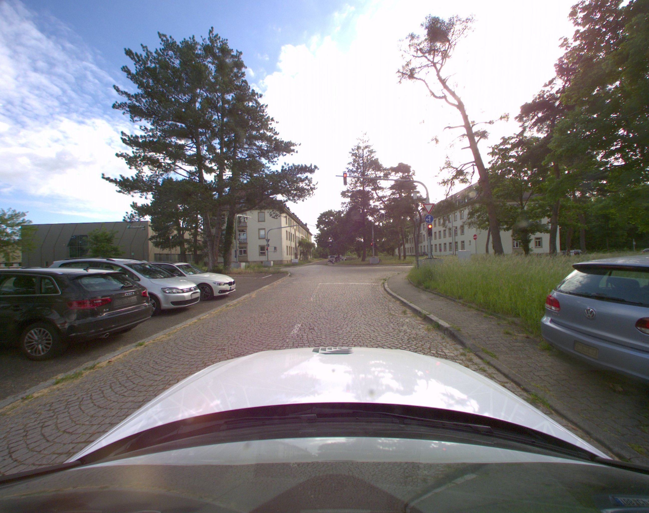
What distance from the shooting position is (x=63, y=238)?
51.8m

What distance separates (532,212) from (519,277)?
22.2 meters

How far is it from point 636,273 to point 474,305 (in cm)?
390

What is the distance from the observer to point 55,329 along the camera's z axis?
396 centimetres

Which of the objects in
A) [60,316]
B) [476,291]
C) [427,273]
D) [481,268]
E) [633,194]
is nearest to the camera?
[60,316]

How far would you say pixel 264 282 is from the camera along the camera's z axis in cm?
1536

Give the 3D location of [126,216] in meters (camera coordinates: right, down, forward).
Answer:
(-15.29, -2.85, 18.37)

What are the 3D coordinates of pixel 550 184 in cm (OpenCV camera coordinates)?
(1662, -525, 1824)

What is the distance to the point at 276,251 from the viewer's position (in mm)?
50445

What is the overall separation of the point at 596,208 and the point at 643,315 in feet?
69.0

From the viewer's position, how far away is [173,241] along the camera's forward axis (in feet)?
136

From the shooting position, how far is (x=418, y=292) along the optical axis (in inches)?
364

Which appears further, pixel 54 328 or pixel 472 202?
pixel 472 202

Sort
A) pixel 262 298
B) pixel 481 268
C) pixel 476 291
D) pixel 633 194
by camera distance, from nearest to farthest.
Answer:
1. pixel 476 291
2. pixel 481 268
3. pixel 262 298
4. pixel 633 194

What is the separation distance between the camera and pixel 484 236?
49423 mm

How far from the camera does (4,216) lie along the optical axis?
30.3 m

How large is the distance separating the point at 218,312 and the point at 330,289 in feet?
16.8

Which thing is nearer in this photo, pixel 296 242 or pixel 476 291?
pixel 476 291

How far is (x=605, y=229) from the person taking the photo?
204ft

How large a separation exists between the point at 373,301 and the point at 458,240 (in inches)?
2258

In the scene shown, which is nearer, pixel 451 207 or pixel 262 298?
pixel 262 298

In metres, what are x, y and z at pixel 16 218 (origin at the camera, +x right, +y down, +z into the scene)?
(-38.35, -4.43, 29.83)

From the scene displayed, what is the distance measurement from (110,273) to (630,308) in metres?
7.63
